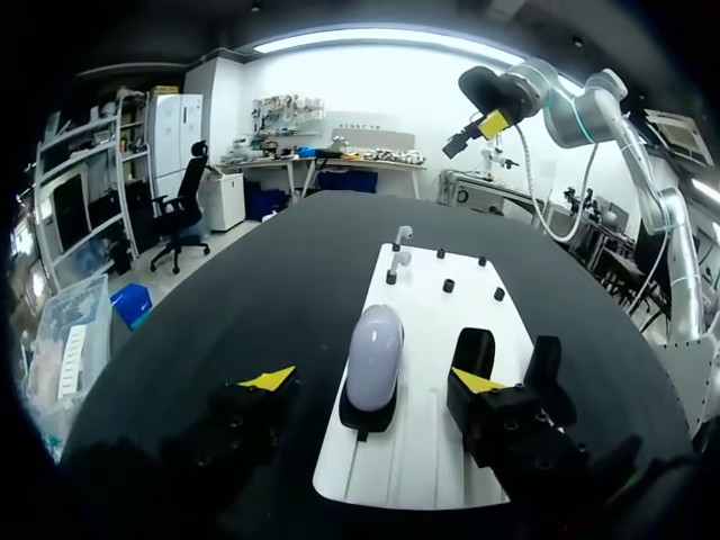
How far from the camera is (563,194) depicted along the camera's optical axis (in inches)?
93.31

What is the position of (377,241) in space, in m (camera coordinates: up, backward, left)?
(0.063, -0.357, -0.001)

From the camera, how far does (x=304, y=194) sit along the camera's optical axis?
8.485ft

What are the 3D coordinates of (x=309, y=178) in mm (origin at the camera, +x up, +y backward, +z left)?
(1224, -2511, 777)

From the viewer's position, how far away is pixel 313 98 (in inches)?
92.26

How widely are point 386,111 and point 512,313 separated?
120.19 inches

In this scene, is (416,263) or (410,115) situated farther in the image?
(410,115)

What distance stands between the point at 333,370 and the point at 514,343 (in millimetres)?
154

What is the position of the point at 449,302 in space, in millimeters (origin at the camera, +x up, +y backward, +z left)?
(-19, -225, -71)

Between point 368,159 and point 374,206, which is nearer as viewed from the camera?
point 374,206

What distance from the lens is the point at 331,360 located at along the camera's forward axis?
0.167 m

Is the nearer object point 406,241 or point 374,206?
point 406,241

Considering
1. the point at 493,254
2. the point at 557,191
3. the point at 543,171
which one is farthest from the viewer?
the point at 557,191

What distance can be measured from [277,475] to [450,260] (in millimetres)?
297

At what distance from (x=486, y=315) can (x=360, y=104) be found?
315.2 centimetres

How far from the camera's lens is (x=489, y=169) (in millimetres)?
2318

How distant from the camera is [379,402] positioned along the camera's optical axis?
101 mm

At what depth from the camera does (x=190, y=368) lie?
0.441ft

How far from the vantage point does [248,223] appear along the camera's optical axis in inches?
97.62

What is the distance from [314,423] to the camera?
4.81 inches

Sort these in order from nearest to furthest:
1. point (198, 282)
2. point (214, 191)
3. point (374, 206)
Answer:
point (198, 282) < point (374, 206) < point (214, 191)

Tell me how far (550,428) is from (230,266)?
0.332 metres

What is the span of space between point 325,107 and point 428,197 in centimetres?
183.2
